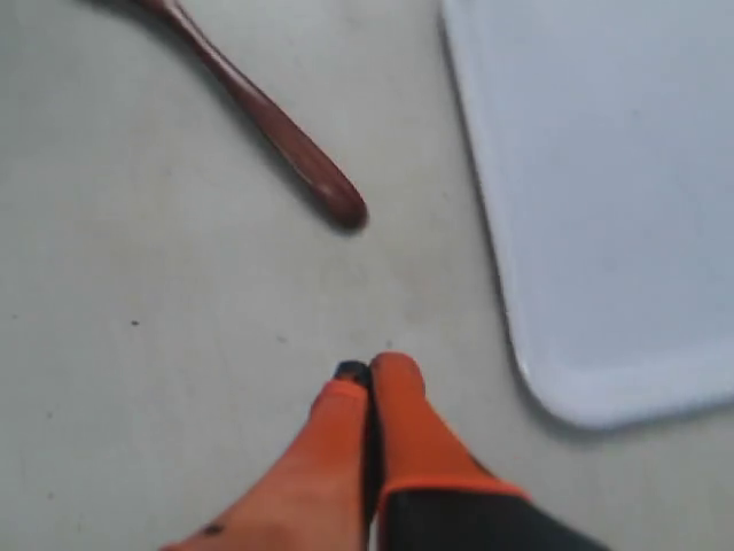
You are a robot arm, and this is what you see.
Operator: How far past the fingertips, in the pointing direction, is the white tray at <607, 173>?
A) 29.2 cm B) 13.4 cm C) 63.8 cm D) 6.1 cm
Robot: B
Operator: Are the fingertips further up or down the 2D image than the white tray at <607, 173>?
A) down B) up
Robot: A
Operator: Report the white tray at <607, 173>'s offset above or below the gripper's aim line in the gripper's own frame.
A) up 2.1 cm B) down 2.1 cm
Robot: A
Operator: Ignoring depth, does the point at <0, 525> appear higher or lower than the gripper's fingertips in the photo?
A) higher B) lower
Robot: B
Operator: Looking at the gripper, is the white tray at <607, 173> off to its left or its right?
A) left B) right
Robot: B
